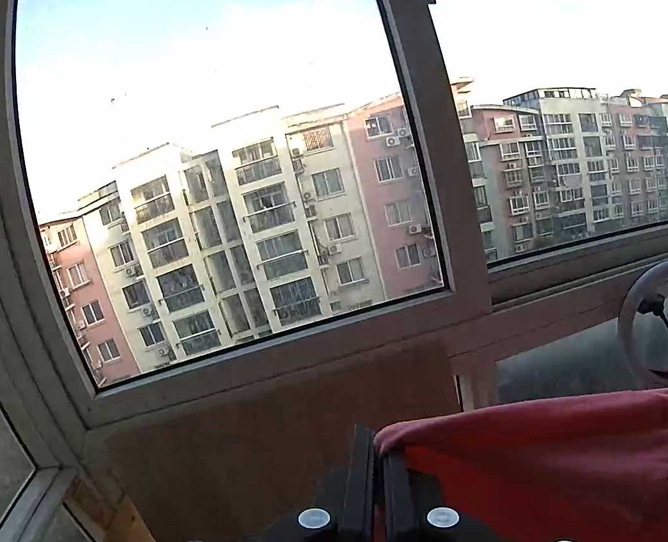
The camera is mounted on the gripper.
Point (618, 163) is how far from the camera? Reply in plain English. -> Somewhere near 567 millimeters.
Is point (228, 462) in excess of 200 millimeters from the lens? (Y/N) -> Y.
Work out how far point (524, 144) is from the camera's viewpoint. Reply in plain English. -> It's 559 millimeters away.
Point (444, 514) vs point (478, 231), which is nearer the lens? Reply in plain English. -> Point (444, 514), by the look of it.
please estimate depth for point (289, 104)
Reply in plain English. -> 524 millimeters or so.
From where this photo was taken, how far away is point (532, 202)? Reply in plain English. -> Close to 580 millimeters.
Could you tell me how far apart point (524, 144) and point (478, 231) really are? Reply in plain English. -> Best guess: 182 millimeters.
